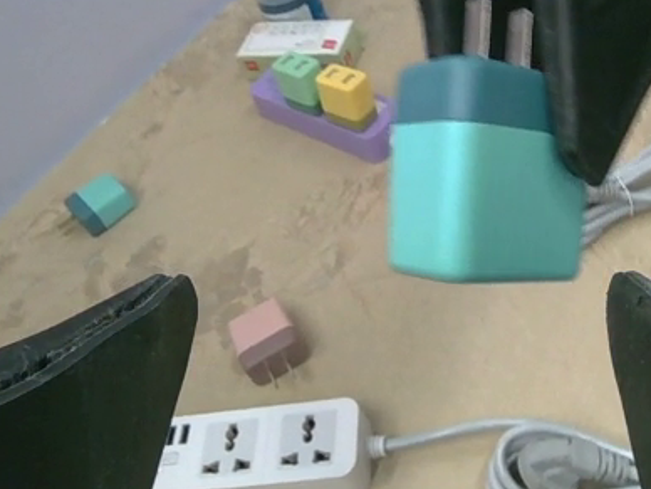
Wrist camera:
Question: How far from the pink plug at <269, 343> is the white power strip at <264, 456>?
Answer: 80 mm.

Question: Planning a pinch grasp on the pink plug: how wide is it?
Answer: 42 mm.

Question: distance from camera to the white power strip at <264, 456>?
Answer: 422 mm.

